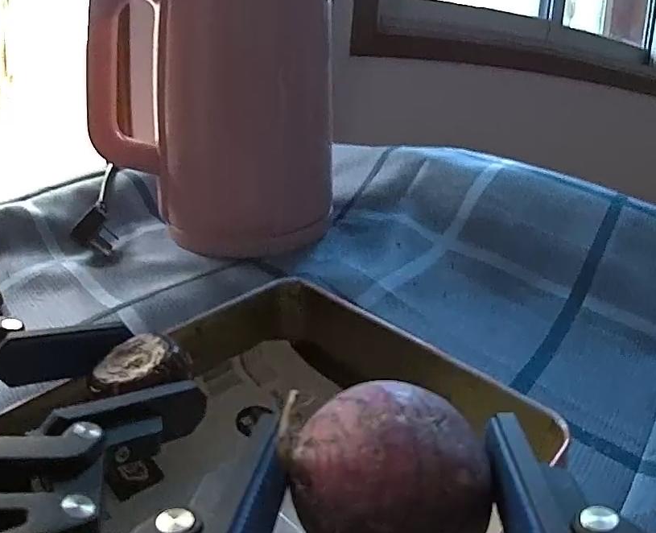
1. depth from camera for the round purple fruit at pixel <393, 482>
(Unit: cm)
8.8 centimeters
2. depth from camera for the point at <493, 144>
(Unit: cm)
128.0 centimeters
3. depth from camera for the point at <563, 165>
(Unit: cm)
138.9 centimeters
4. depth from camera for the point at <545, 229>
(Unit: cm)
33.1 centimeters
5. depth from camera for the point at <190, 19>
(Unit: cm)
29.3 centimeters
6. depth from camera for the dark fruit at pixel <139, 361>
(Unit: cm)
15.1 centimeters
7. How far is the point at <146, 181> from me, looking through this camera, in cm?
43.2 centimeters
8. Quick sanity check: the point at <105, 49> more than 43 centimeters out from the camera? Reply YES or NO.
NO
